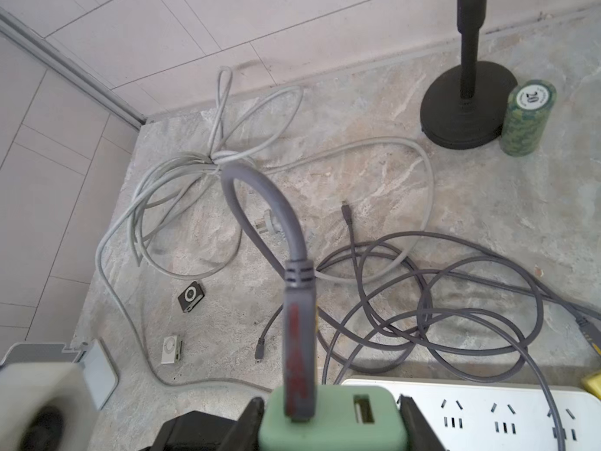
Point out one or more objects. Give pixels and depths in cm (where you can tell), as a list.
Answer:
- green charger (329,450): 6.9 cm
- strip (509,423): 23.0 cm
- grey cable (284,218)
- small loose plug (259,351): 39.2 cm

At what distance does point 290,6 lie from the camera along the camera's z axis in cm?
44.3

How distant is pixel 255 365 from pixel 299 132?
0.350 meters

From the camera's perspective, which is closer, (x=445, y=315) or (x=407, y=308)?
(x=445, y=315)

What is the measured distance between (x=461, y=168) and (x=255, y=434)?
1.224ft

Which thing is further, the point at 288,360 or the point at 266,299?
the point at 266,299

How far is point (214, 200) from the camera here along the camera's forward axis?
553 mm

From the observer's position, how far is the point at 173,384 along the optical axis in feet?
1.504

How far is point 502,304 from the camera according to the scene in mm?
284

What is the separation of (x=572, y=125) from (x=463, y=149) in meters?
0.114

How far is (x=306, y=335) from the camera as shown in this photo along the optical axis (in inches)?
2.94

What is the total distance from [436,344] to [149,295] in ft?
1.618

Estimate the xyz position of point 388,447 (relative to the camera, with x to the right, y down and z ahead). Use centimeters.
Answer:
(2.2, 5.2, 6.8)

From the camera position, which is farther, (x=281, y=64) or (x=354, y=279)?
(x=281, y=64)

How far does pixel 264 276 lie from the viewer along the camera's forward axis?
44.4 cm

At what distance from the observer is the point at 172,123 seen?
2.287ft

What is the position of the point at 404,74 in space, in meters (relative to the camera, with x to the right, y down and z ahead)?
(0.163, -0.214, 0.448)

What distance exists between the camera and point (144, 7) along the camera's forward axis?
49.7 cm
